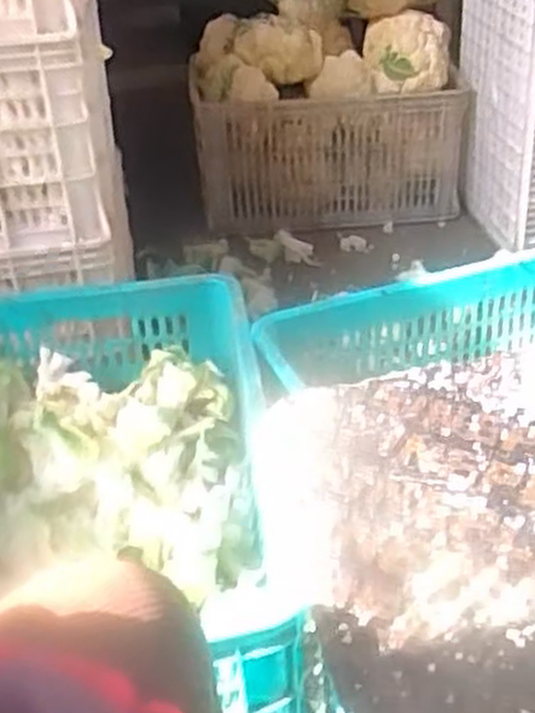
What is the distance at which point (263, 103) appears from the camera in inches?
63.45

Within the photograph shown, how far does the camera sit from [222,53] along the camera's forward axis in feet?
5.507

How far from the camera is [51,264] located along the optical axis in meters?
1.157

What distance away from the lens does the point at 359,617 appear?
0.533m

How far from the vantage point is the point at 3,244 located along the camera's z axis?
44.90 inches

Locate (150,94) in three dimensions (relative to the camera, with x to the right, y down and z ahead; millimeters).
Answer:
(-259, -585, 1980)

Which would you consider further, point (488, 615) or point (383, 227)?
point (383, 227)

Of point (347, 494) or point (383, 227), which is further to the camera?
point (383, 227)

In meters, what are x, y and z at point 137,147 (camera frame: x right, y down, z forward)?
(-0.308, -0.499, 2.123)

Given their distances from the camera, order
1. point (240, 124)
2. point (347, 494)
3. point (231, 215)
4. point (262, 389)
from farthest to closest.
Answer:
point (231, 215)
point (240, 124)
point (262, 389)
point (347, 494)

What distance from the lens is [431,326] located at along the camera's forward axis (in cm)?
110.2

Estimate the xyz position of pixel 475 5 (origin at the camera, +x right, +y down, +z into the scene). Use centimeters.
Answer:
(38.6, -65.3, 160.0)

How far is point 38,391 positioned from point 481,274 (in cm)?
55.1

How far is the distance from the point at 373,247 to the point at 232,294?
2.426 ft

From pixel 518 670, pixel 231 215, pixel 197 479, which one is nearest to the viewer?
pixel 518 670

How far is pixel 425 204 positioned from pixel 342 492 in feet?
4.077

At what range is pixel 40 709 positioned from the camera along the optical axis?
31.6 centimetres

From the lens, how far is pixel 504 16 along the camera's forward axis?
1.494m

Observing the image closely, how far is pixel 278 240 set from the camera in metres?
1.686

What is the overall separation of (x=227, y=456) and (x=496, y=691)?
627 millimetres

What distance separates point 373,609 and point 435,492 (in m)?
0.112

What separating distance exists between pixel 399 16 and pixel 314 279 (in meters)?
0.559
